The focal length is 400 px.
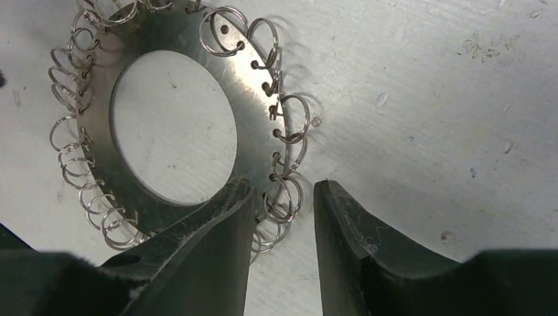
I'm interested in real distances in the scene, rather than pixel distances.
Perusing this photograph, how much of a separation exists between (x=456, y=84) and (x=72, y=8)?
211mm

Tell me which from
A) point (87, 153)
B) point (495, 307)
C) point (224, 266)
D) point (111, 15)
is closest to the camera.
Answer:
point (495, 307)

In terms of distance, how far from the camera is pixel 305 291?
0.701 ft

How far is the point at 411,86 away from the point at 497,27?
0.04 meters

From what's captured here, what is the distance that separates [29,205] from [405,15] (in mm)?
283

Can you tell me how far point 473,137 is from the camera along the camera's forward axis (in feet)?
0.52

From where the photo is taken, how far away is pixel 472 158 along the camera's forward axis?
0.531ft

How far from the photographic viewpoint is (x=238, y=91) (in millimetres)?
198

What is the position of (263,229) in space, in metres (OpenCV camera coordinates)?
(-0.008, 0.038, 0.214)

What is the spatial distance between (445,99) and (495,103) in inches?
0.74

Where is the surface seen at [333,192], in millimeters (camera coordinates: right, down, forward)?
(16, 10, 119)

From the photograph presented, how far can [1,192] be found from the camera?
30.3cm

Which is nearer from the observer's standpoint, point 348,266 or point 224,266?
point 348,266

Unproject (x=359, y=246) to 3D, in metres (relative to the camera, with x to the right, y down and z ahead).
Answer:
(0.016, 0.018, 0.080)

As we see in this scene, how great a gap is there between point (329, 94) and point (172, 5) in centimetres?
9.4

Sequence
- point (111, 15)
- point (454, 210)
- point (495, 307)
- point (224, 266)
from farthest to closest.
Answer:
point (111, 15), point (454, 210), point (224, 266), point (495, 307)

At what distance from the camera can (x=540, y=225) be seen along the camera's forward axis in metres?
0.16

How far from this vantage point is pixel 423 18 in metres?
0.15

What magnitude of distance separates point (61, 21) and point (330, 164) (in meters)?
0.18

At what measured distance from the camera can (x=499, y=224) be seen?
0.540 ft

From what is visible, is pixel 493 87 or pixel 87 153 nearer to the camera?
pixel 493 87

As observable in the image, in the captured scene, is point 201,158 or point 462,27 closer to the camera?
point 462,27

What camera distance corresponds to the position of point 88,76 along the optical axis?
9.26 inches
